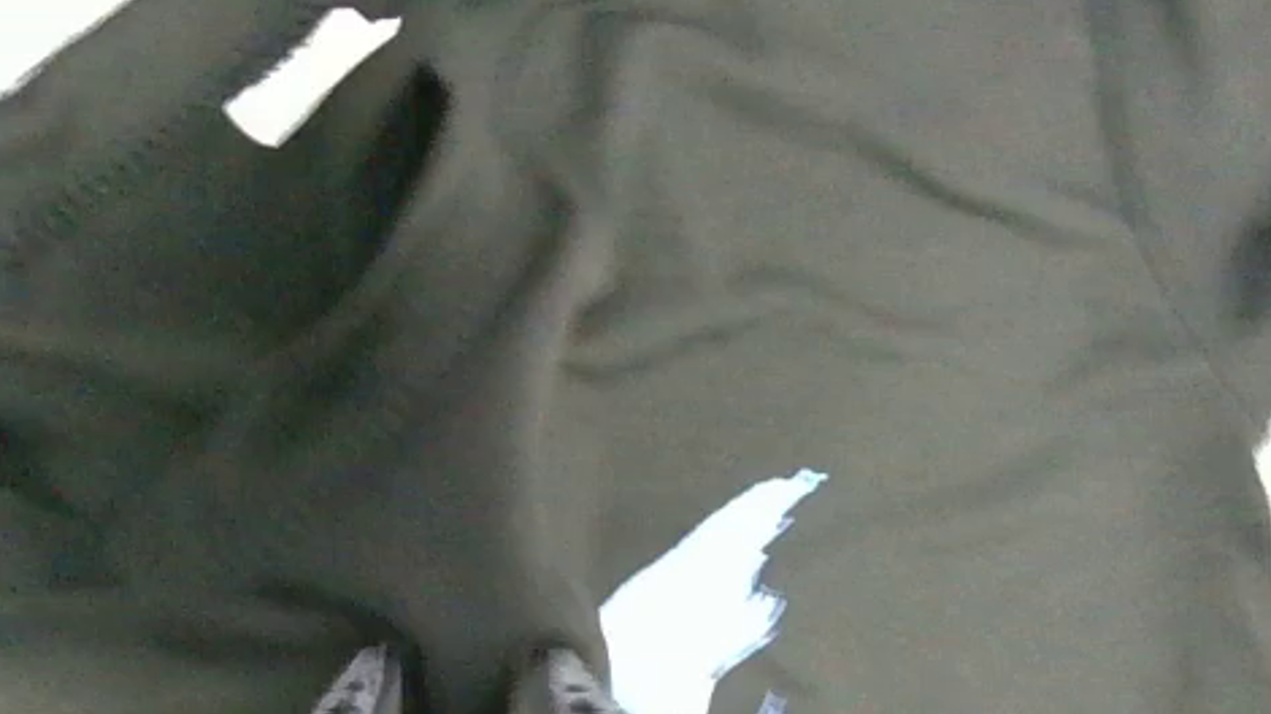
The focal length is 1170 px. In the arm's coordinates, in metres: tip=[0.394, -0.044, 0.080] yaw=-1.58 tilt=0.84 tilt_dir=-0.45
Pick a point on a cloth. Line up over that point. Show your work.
Cloth: pixel (458, 693)
Where the gripper would land: (381, 631)
Gap right in the picture ≈ 0.009 m
Gap up in the picture ≈ -0.009 m
Picture right, in the arm's axes = (cos(yaw), sin(yaw)) = (cos(-1.58), sin(-1.58)) = (-0.009, -1.000)
Picture up, in the arm's axes = (-sin(yaw), cos(yaw)) = (1.000, -0.009)
Move = gap right · picture right + gap up · picture up = 0.009 · (-0.009, -1.000) + (-0.009) · (1.000, -0.009) = (-0.009, -0.009) m
New position = tip + move = (0.394, -0.044) + (-0.009, -0.009) = (0.385, -0.053) m
Length of the move = √((-0.009)² + (-0.009)²) = 0.013 m
Lined up before the move (within 0.02 m)? 0.013 < 0.02, so yes
